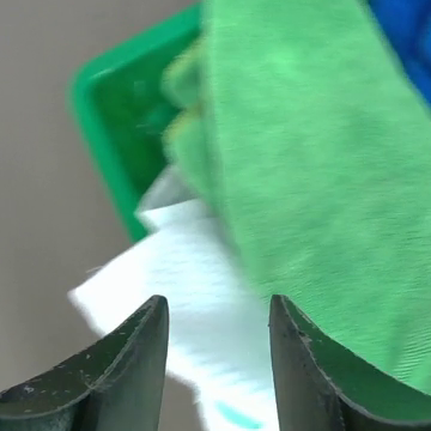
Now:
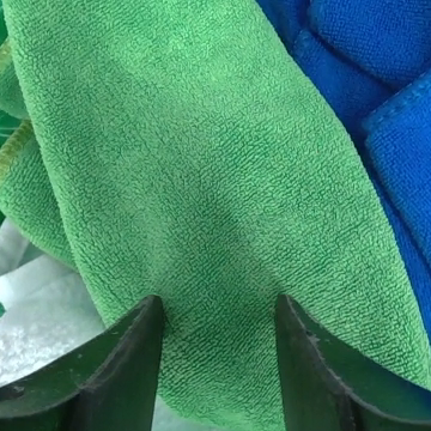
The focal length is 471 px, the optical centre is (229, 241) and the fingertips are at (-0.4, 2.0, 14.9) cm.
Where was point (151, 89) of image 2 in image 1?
[298, 85]
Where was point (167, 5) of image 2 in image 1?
[316, 29]
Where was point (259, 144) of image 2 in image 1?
[374, 127]
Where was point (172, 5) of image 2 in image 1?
[320, 30]
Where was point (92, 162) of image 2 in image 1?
[249, 129]
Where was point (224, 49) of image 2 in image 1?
[353, 63]
